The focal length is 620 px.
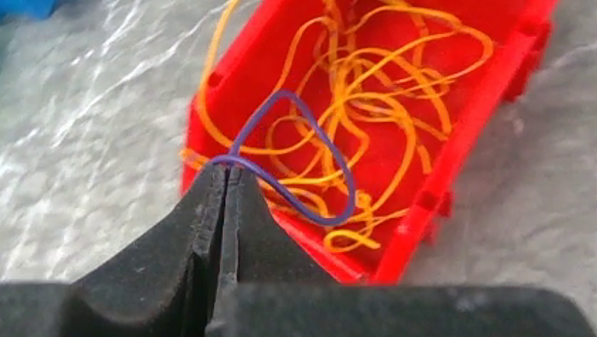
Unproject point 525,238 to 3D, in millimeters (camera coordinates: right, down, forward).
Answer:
(112, 34, 321)

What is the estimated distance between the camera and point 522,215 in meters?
0.32

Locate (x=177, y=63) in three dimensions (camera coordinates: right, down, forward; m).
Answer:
(-0.078, -0.068, 0.387)

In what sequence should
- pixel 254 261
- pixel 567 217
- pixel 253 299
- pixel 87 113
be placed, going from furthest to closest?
pixel 87 113 → pixel 567 217 → pixel 254 261 → pixel 253 299

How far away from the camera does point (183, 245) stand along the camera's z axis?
94 mm

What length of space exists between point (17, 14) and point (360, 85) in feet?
0.86

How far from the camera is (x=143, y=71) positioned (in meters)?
0.39

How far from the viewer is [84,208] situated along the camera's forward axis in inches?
14.62

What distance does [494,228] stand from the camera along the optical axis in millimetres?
325

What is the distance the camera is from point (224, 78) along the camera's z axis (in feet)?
0.95

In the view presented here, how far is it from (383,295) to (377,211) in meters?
0.28

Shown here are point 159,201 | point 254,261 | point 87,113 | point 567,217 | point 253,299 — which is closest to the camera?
point 253,299

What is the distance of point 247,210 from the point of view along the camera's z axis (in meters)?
0.11

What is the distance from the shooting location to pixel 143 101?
0.39 metres

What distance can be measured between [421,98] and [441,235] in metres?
0.07

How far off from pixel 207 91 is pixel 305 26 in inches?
2.56

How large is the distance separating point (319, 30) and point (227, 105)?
0.07 m

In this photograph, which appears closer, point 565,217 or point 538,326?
point 538,326

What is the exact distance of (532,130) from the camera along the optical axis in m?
0.33

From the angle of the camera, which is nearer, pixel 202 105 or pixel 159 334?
pixel 159 334

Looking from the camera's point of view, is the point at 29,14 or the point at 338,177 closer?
the point at 338,177

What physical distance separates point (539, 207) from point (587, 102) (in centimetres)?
6.3

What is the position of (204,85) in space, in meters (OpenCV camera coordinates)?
(-0.045, -0.040, 0.290)
